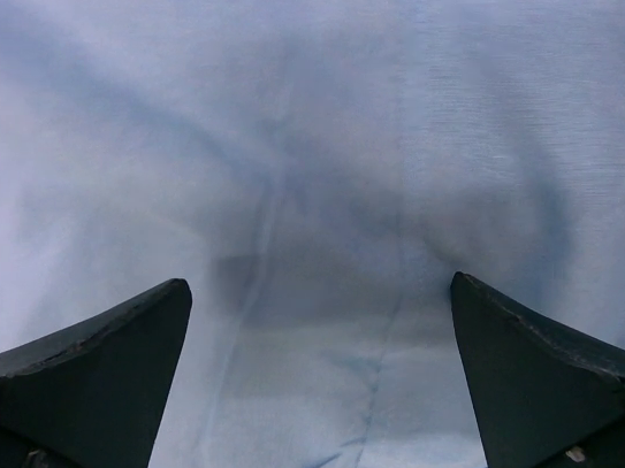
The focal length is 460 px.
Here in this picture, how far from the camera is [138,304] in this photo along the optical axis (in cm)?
11.8

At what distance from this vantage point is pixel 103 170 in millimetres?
154

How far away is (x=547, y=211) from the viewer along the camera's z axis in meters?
0.145

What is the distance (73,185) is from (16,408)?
102 millimetres

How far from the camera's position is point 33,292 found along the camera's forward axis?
17.0 centimetres

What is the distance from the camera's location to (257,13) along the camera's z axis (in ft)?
0.445

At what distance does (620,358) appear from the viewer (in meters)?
0.077

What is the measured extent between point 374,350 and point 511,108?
3.70 inches

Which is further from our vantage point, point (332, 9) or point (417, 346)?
point (417, 346)

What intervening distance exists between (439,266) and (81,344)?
0.358 feet

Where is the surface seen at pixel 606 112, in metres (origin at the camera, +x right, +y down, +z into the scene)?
(0.091, -0.038, 0.134)

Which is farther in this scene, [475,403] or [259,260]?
[259,260]

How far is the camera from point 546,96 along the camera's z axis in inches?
5.30

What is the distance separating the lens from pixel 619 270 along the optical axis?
0.148 meters

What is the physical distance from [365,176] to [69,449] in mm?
105

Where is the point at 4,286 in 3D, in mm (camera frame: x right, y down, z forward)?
(-113, 19, 170)

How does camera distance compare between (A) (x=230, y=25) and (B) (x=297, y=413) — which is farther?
(B) (x=297, y=413)

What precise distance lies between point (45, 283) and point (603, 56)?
0.658ft

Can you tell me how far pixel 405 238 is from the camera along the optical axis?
0.152 metres

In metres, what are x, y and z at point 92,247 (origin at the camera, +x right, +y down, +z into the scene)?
(-0.077, 0.005, 0.163)

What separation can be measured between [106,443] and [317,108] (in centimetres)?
10.5
